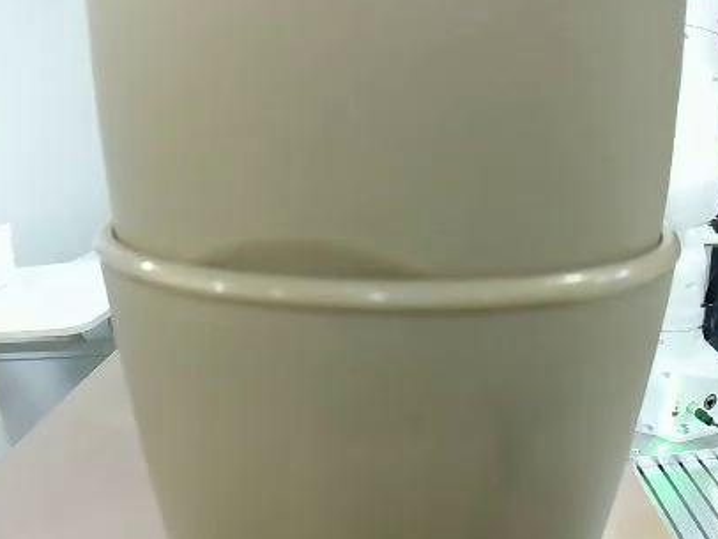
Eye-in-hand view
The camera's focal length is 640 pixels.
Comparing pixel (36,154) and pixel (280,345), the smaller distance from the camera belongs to pixel (280,345).
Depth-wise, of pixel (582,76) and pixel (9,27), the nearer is pixel (582,76).
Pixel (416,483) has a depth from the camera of 6.5 cm.
